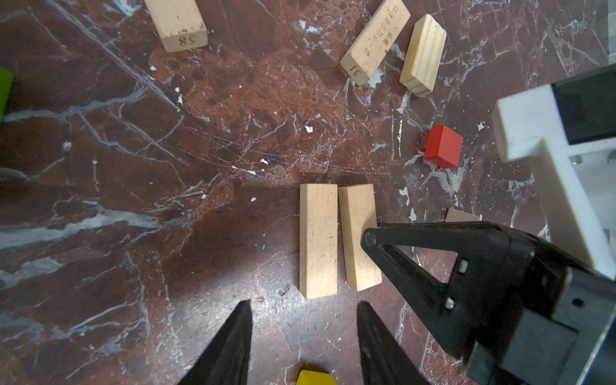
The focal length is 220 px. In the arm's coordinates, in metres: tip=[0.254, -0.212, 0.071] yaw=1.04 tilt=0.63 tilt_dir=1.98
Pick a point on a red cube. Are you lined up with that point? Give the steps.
Red cube: pixel (443, 147)
Going straight down, the gripper lands at: (268, 272)
Offset right in the picture ~ 0.162 m
Offset up in the picture ~ 0.094 m
Picture right, in the arm's axes = (cos(yaw), sin(yaw)) = (cos(1.04), sin(1.04)) = (0.506, 0.862)
Picture up, in the arm's axes = (-sin(yaw), cos(yaw)) = (-0.862, 0.506)
Move = offset right * picture right + offset up * picture up = 0.162 * (0.506, 0.862) + 0.094 * (-0.862, 0.506) = (0.001, 0.187) m
New position = tip + move = (0.254, -0.212) + (0.001, 0.187) = (0.255, -0.025) m
Distance to move = sqrt(0.001**2 + 0.187**2) = 0.187 m
Lined up (within 0.02 m)? 0.187 >= 0.02, so no
